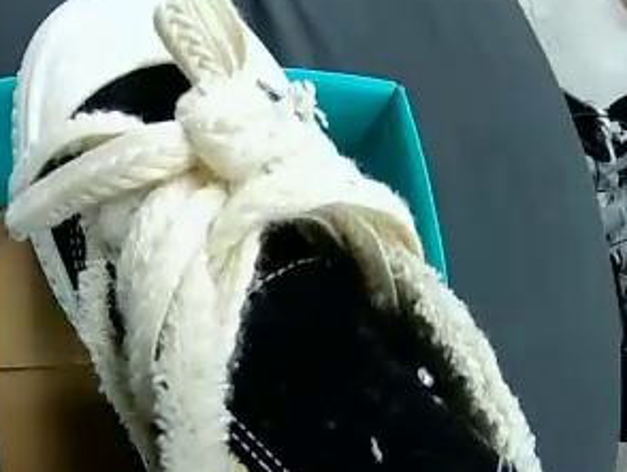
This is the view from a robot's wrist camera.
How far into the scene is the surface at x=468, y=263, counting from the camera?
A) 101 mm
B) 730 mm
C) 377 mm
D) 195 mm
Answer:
C
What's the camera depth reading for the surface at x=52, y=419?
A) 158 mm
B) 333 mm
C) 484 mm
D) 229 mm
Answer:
D
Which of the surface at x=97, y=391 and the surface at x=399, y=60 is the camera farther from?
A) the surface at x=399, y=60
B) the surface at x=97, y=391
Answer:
A
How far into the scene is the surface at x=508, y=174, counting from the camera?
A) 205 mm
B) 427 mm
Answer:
B
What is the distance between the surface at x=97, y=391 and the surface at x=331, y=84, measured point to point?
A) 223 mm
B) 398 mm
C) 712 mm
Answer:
A
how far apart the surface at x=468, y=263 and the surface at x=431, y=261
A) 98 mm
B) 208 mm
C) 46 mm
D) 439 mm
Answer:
B
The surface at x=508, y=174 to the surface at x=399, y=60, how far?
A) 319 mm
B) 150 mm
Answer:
B
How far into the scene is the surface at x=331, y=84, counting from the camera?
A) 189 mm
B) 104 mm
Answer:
A
